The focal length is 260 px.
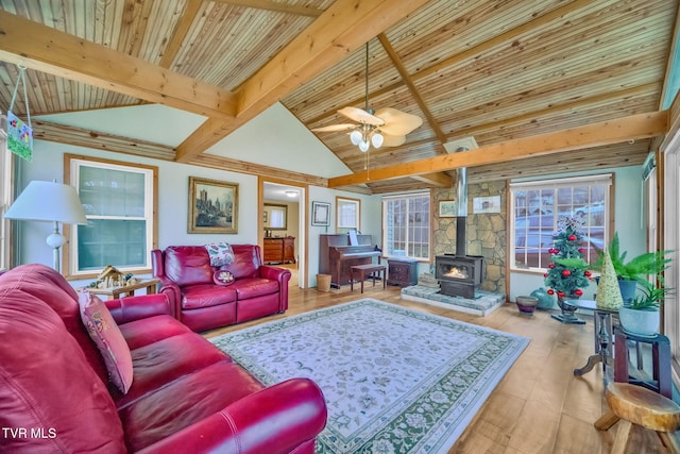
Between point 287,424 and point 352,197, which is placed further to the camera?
point 352,197

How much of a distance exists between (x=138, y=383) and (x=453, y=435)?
1843 millimetres

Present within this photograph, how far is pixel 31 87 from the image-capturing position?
240cm

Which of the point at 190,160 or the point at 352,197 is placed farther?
the point at 352,197

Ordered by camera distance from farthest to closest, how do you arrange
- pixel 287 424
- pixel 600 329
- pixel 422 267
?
1. pixel 422 267
2. pixel 600 329
3. pixel 287 424

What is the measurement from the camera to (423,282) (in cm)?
545

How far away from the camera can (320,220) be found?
5809 millimetres

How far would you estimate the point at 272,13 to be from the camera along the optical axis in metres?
2.49

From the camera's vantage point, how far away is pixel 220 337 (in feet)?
9.93

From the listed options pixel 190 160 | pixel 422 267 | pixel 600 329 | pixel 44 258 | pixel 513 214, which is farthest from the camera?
pixel 422 267

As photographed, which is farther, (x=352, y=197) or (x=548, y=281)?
(x=352, y=197)

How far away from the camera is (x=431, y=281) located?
5.39m

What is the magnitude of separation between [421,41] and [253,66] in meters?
2.11

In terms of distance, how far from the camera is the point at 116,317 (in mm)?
2115

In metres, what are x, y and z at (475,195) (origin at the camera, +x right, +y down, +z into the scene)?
(2.72, -0.64, 5.30)

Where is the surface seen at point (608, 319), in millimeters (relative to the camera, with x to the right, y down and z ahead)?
(2281, 786, 2246)

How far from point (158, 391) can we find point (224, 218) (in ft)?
11.0

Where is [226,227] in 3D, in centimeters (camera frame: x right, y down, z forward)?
(-188, 0, 439)

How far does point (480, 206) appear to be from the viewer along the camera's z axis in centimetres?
523

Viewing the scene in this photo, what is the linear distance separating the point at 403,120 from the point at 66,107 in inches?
147

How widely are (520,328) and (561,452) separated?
2289 mm

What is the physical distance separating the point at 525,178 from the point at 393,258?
3.02 meters

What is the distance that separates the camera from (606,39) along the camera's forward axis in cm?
272
